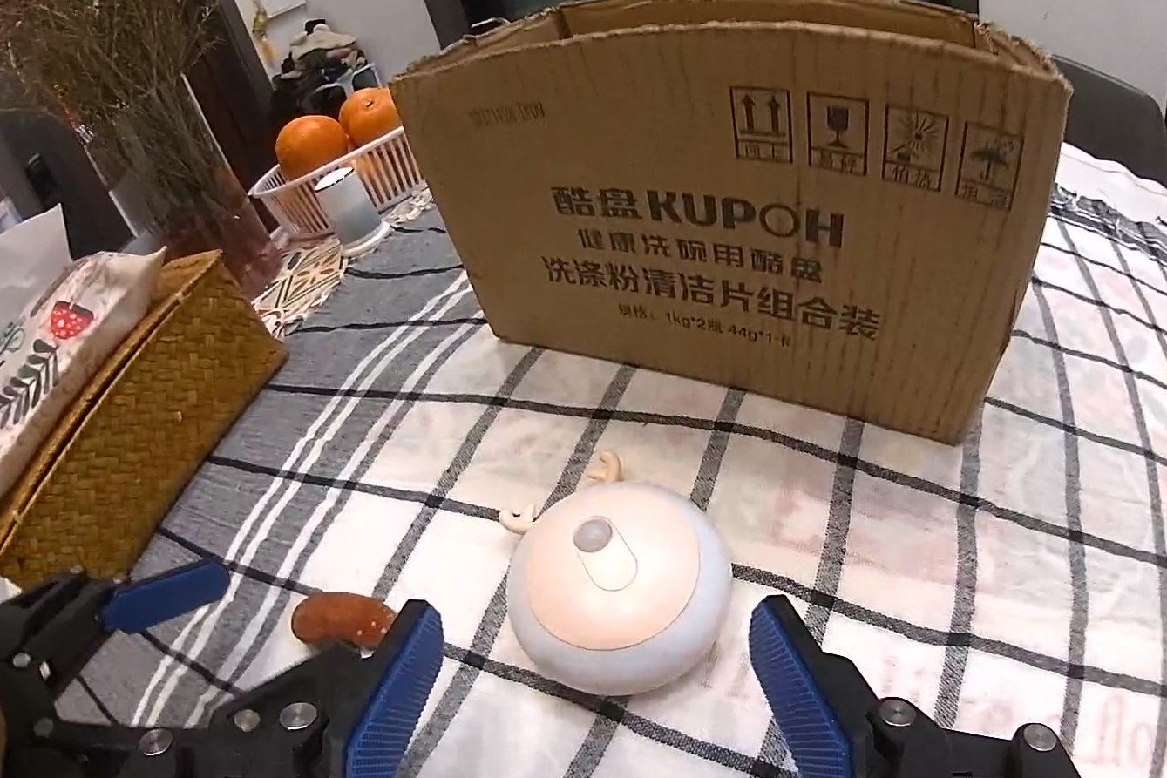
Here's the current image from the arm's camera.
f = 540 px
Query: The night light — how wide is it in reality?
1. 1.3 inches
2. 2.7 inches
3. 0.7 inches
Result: 2
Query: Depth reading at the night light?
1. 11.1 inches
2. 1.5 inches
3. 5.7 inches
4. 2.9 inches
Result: 3
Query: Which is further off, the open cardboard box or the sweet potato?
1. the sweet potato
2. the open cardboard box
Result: 1
